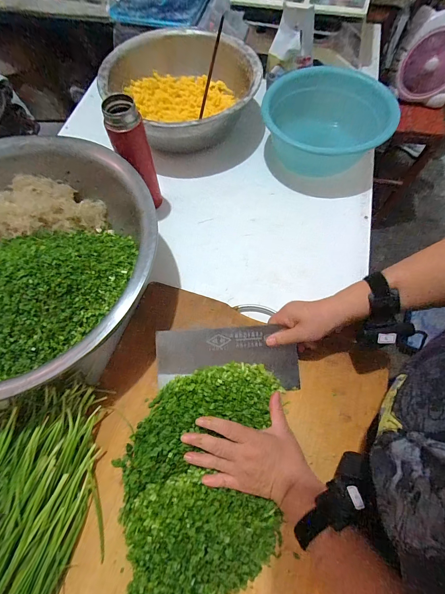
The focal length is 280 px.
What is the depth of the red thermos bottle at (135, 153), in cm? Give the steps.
Edge pixels: (118, 93), (156, 208)
Physical size: about 23.2 cm
Size in pixels = sqrt((156 - 118)^2 + (208 - 93)^2) = 121 px
Distance = focal length * physical size / size in pixels = 280 * 23.2 / 121 = 53.7 cm
